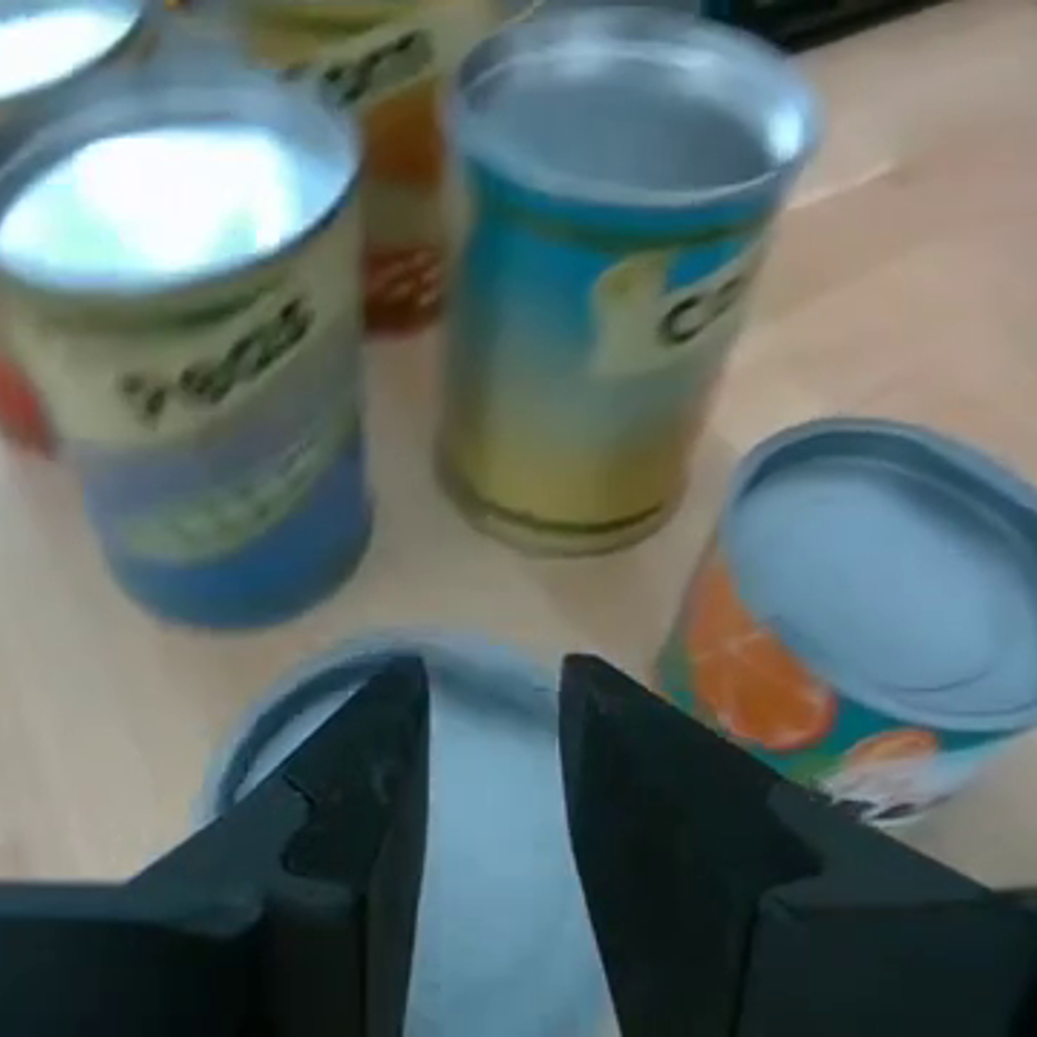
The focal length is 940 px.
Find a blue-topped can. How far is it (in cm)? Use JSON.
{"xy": [635, 116], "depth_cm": 18.2}
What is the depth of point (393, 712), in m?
0.087
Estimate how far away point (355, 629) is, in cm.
22.7
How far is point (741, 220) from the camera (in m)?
0.165
